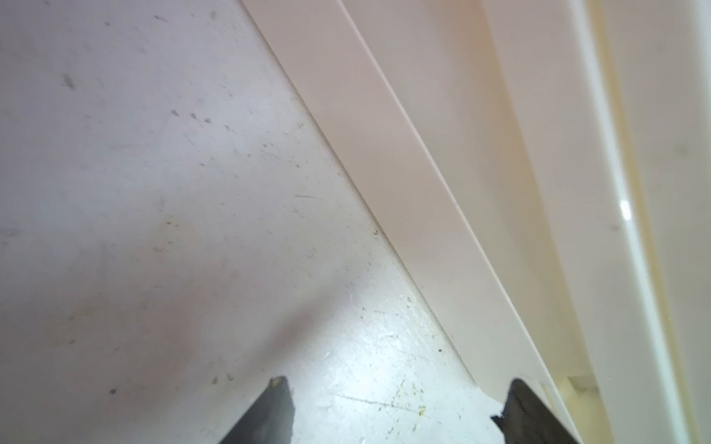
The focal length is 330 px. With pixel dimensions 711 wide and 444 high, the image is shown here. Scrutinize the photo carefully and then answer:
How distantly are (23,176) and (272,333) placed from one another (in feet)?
0.316

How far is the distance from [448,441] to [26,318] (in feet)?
0.569

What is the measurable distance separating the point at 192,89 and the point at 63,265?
7.3cm

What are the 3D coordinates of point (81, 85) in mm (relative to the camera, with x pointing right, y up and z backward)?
(-96, 46, -127)

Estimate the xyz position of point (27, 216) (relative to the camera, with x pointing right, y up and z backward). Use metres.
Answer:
(-0.106, 0.002, -0.120)

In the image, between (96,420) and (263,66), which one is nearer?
(96,420)

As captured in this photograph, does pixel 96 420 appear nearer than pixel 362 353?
Yes

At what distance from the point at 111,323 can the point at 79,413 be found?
0.089 ft

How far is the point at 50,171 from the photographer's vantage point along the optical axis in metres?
0.123

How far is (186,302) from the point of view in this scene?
13.2cm

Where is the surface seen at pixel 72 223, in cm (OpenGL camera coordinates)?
(-9.5, 0.0, -12.4)

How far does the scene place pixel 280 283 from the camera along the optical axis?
143 millimetres

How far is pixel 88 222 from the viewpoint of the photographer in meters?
0.125

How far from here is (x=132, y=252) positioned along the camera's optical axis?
0.421 ft

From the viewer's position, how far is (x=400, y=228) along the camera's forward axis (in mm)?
144

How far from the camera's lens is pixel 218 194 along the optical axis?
138 millimetres

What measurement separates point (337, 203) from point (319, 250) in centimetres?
2.2

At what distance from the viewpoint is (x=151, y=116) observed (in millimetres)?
133

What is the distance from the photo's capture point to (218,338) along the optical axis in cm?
13.5

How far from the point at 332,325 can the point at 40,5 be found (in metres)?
0.153
